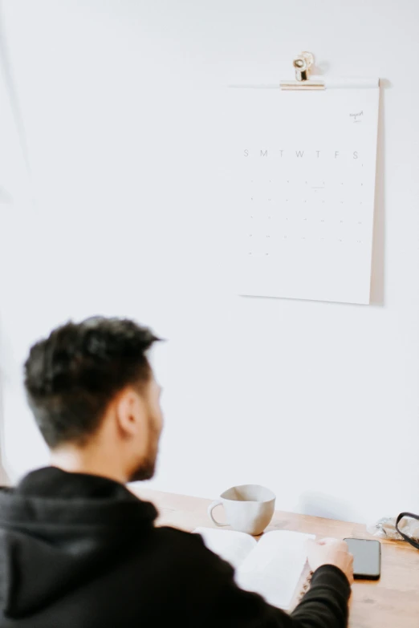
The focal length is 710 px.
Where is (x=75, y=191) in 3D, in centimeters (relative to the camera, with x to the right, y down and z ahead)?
(-33, -30, 175)

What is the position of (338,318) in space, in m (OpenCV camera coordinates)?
(0.28, 0.01, 1.52)

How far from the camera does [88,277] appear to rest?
177 centimetres

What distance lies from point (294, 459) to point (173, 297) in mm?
465

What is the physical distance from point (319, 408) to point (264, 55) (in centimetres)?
77

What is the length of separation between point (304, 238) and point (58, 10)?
2.66 ft

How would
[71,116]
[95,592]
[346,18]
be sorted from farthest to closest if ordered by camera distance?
[71,116] > [346,18] > [95,592]

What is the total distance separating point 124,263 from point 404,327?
675 mm

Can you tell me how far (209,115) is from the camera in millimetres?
1578

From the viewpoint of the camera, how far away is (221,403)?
1.67m

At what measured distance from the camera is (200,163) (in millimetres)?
1602

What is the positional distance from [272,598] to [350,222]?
0.75 meters

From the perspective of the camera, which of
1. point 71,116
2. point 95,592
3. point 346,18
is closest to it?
point 95,592

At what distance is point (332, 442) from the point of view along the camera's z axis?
1568mm

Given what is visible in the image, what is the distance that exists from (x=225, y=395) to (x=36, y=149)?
0.77 m

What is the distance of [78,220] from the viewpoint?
1.75 metres

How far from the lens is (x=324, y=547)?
120cm

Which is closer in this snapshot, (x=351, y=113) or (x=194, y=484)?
(x=351, y=113)

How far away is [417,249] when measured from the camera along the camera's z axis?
1.44 metres

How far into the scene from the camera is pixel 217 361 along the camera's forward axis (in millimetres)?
1653

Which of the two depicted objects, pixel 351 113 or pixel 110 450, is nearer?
pixel 110 450

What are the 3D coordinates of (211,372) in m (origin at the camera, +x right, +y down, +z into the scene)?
(0.00, 0.14, 1.66)
